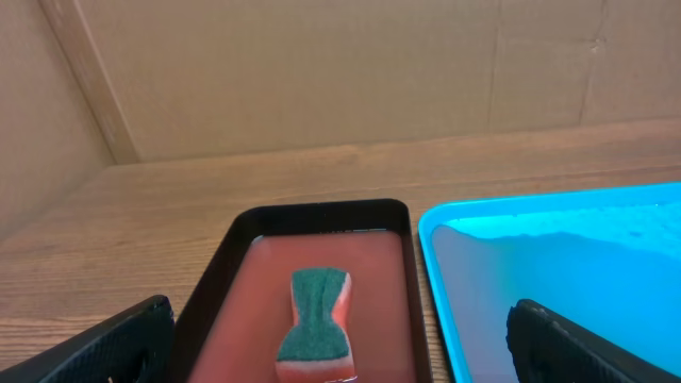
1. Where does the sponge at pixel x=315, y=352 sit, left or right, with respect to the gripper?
Easy: left.
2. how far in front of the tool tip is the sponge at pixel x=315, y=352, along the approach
95mm or so.
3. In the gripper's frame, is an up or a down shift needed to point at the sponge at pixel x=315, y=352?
You'd move down.
